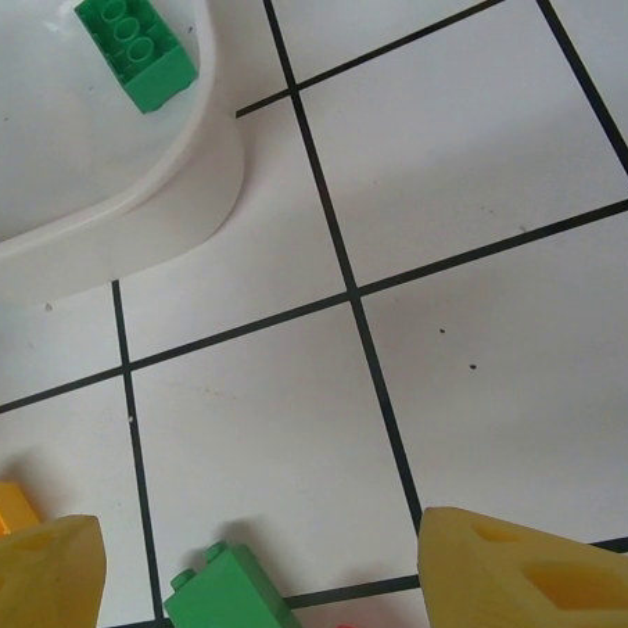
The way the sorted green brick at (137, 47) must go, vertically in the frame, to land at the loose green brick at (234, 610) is down.
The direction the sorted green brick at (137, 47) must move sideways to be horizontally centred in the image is right.
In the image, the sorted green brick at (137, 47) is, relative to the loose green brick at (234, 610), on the left.
